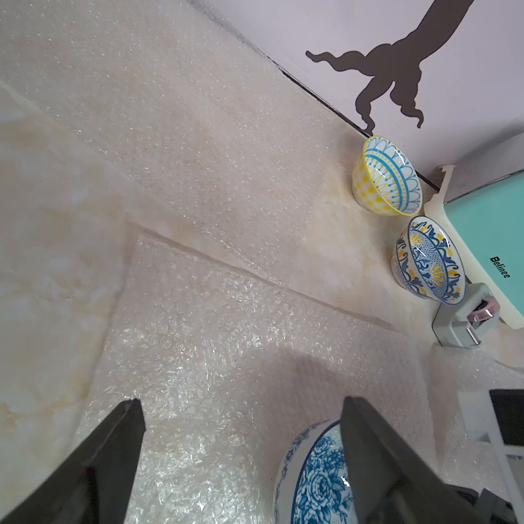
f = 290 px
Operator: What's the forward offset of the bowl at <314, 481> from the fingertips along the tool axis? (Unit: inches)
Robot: 2.2in
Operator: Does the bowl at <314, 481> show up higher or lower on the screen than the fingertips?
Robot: lower
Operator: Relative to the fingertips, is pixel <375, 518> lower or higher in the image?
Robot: lower
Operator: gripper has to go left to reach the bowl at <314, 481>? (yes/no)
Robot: no
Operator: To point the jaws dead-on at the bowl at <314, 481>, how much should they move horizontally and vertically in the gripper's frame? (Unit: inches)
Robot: 2.1in to the right, then 5.5in down
